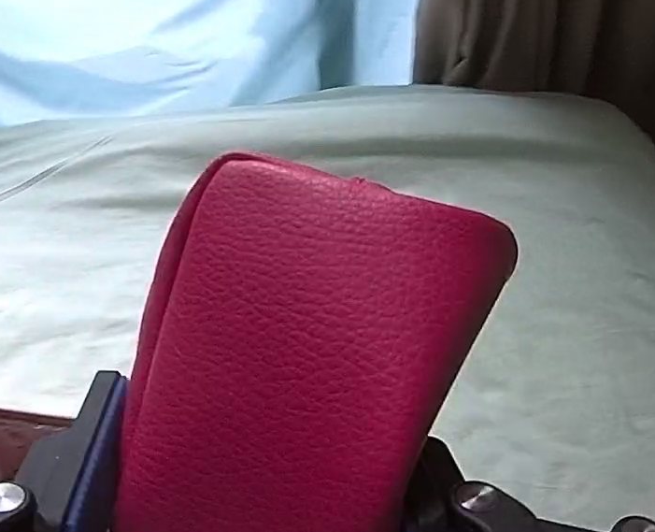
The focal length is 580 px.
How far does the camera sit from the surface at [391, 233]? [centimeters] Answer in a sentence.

Relative to the camera, the surface at [391, 233] sits at a depth of 9.5 centimeters.

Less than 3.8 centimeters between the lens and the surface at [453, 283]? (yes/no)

no

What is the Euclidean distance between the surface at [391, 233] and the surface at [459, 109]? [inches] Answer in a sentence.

As the crow flies, the surface at [391, 233] to the surface at [459, 109] is 26.7 inches.

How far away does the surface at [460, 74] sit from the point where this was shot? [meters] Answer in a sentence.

The depth of the surface at [460, 74] is 0.762 meters.

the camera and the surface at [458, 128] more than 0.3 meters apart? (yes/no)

yes

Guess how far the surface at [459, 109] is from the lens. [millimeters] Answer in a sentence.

The depth of the surface at [459, 109] is 722 millimeters.

